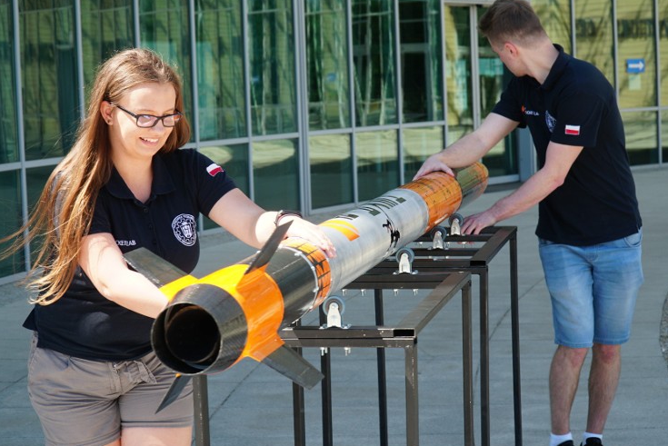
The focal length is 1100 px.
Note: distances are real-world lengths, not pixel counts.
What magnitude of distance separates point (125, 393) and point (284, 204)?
11601 millimetres

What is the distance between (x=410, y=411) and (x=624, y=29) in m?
19.5

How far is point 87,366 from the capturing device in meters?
3.00

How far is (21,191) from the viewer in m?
10.6

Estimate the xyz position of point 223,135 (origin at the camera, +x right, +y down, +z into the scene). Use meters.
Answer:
(-1.40, -1.10, 13.86)

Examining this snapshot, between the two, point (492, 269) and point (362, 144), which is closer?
point (492, 269)

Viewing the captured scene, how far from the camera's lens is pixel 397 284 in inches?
140

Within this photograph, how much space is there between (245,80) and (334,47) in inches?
72.4

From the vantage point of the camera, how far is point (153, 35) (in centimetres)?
1293

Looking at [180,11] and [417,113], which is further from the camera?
[417,113]

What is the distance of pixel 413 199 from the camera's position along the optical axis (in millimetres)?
4096

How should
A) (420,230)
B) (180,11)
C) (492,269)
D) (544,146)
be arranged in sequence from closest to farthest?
(420,230)
(544,146)
(492,269)
(180,11)

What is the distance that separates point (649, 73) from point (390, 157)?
7492 mm

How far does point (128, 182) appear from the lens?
3.04m

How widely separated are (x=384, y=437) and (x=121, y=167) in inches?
96.7

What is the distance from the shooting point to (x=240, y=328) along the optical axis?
7.83ft

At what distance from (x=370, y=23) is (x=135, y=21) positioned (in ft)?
15.0

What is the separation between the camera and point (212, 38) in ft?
45.3

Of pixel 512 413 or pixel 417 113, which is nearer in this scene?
pixel 512 413

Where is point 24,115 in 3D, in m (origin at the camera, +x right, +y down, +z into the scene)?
(-3.05, -1.05, 10.77)

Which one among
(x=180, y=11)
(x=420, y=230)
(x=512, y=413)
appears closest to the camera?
(x=420, y=230)

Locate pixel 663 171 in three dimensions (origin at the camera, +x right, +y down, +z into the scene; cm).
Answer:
(621, -98, 2074)

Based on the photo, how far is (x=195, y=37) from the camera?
13620 millimetres
